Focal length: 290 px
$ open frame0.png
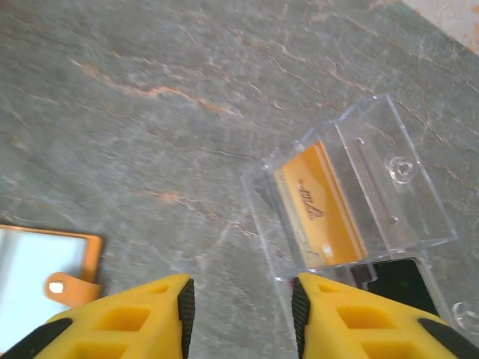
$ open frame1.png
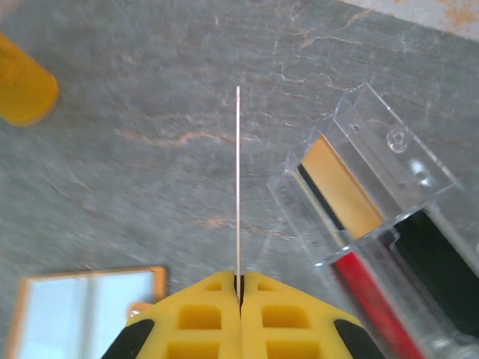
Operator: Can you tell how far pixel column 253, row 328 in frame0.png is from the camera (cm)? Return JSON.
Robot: {"estimate_cm": 24.7}
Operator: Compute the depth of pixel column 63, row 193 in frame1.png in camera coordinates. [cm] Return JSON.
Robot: {"estimate_cm": 36.1}
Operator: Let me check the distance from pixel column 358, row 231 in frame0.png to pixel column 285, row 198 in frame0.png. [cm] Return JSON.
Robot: {"estimate_cm": 6.4}
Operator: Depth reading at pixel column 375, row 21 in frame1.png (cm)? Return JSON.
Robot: {"estimate_cm": 37.4}
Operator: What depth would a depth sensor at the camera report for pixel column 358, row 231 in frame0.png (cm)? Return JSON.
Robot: {"estimate_cm": 19.4}
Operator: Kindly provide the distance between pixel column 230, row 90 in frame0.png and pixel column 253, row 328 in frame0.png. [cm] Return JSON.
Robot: {"estimate_cm": 22.7}
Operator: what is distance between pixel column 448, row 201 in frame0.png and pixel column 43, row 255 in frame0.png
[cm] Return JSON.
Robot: {"estimate_cm": 37.3}
